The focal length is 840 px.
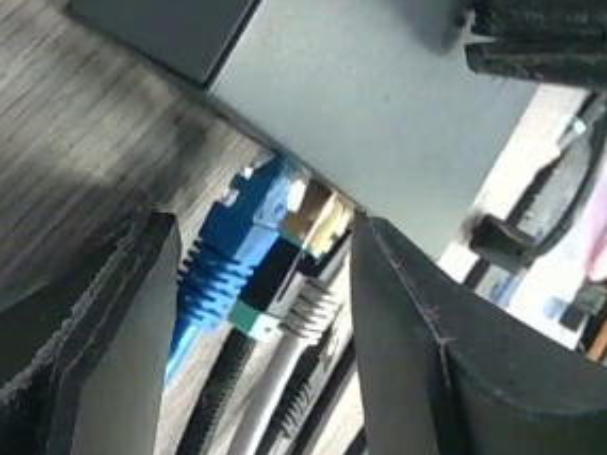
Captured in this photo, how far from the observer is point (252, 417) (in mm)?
217

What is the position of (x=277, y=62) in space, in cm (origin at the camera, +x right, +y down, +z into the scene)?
(-0.3, -2.2, 10.8)

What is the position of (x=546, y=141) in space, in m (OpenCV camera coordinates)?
(0.126, -0.046, 0.438)

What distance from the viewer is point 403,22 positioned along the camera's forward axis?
135 millimetres

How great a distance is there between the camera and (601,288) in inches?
42.00

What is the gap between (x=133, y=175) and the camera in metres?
0.14

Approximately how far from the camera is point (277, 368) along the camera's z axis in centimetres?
21.7

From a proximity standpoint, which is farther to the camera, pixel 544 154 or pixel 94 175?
pixel 544 154

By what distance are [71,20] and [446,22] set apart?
2.89 inches

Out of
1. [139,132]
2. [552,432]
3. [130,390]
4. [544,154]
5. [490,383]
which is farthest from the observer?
[544,154]

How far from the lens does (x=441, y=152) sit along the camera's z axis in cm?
18.8

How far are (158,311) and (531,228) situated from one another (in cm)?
41.6

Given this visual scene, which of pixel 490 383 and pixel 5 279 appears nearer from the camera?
pixel 490 383

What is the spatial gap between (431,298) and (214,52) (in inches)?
1.53

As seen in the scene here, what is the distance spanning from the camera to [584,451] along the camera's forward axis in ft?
0.16

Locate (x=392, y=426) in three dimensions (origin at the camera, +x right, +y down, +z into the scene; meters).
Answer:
(0.011, 0.023, 0.104)

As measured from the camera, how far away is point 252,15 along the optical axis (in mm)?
98

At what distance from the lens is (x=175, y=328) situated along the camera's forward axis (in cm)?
15.2

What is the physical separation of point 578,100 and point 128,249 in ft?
1.28

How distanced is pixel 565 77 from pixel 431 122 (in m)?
0.03

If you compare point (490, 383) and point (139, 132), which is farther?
point (139, 132)

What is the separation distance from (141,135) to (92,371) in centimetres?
5.7

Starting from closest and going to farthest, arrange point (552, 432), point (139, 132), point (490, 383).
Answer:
point (552, 432)
point (490, 383)
point (139, 132)
